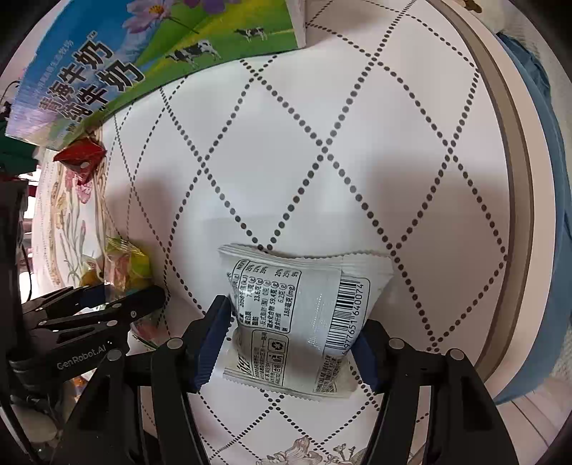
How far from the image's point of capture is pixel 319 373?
9.3 cm

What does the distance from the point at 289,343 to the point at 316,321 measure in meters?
0.02

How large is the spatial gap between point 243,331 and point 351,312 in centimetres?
5.0

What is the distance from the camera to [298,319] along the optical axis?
0.09m

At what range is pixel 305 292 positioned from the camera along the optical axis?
3.40 inches

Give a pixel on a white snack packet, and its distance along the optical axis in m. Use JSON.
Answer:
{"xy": [300, 315], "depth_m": 0.086}

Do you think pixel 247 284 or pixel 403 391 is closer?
pixel 403 391

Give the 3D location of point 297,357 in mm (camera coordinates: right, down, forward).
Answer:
(6, 53, 91)

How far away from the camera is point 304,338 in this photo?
3.44 inches

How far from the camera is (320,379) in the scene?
0.307 feet

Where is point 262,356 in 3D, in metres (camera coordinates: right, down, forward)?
(-0.010, 0.055, 0.096)

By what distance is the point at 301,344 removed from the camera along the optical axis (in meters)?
0.09

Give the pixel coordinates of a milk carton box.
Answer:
(107,71)

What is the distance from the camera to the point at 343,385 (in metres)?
0.10

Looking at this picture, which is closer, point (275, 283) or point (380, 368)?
point (380, 368)

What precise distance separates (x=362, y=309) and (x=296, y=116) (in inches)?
3.71

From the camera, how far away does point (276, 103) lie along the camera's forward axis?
0.10 metres
